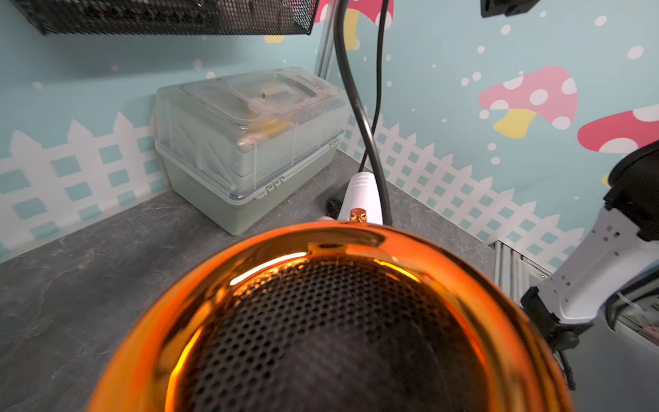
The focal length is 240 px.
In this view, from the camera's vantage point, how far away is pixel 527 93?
563 mm

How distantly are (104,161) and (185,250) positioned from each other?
0.679ft

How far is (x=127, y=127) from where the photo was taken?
0.44 m

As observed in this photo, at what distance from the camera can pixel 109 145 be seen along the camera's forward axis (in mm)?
433

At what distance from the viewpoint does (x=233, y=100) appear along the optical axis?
439mm

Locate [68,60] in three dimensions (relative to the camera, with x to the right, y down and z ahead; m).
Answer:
(-0.363, -0.190, 0.340)

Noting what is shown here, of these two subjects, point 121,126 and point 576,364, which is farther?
point 576,364

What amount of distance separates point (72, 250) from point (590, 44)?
101.0cm

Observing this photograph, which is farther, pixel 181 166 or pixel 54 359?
pixel 181 166

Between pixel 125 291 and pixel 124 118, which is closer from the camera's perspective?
pixel 125 291

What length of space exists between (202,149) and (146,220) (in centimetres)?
18.8

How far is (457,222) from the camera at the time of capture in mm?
787

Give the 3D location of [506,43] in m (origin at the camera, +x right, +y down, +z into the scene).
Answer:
(0.405, -0.348, 0.546)

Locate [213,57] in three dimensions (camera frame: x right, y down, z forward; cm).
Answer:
(-24.3, -29.3, 51.0)

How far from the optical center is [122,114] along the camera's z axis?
426 millimetres

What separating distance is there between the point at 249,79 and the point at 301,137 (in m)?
0.17

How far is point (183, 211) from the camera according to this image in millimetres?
503

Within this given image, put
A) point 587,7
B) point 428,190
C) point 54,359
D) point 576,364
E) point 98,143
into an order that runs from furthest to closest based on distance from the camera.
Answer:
point 428,190 > point 576,364 > point 587,7 > point 98,143 > point 54,359

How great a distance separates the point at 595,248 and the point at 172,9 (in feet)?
1.97

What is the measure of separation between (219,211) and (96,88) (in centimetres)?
25.2

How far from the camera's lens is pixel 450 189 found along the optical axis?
754 millimetres

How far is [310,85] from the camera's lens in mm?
592

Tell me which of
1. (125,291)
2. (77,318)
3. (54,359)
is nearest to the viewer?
(54,359)
